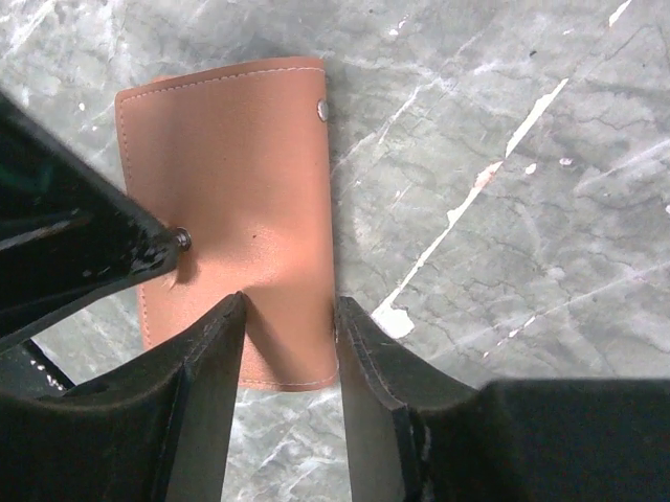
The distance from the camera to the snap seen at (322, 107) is 0.14 m.
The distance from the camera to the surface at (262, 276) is 0.15 m.
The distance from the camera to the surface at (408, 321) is 0.15 m.
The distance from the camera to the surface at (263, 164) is 0.14 m.
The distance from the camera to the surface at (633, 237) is 0.13 m.
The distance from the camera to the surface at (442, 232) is 0.15 m.
